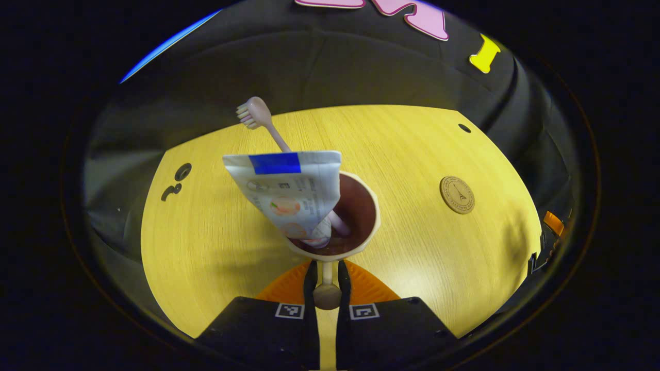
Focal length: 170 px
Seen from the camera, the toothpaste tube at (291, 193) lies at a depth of 70 mm.
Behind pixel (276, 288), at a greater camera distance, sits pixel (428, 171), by 194 mm.
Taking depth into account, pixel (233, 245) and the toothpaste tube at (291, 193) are 190 mm apart.
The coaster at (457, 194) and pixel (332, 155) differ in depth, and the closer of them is pixel (332, 155).
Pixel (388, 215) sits 227 mm from the camera.
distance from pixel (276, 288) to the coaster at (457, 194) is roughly 328 mm
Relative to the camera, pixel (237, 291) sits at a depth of 153 mm.
